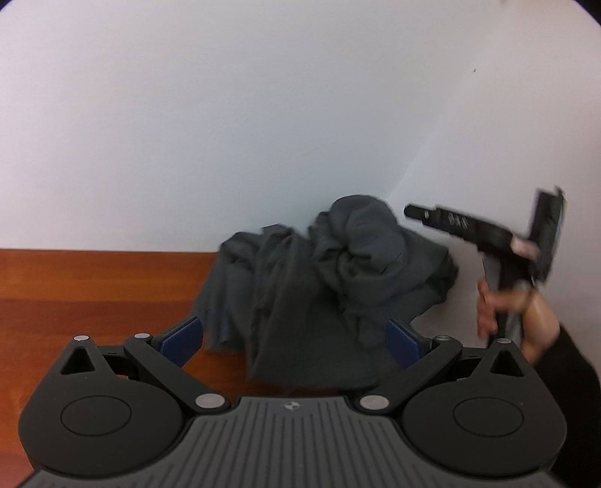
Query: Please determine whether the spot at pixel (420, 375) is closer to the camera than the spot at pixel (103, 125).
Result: yes
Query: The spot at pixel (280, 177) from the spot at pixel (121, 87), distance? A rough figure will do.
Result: 0.28 metres
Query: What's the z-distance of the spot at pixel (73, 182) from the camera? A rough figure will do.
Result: 0.30 metres
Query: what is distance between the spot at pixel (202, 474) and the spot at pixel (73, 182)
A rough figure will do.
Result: 0.43 metres
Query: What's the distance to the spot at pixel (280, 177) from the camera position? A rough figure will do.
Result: 0.43 metres
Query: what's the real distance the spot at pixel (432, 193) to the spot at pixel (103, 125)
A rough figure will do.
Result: 0.51 metres
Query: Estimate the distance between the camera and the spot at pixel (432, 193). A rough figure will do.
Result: 0.43 metres
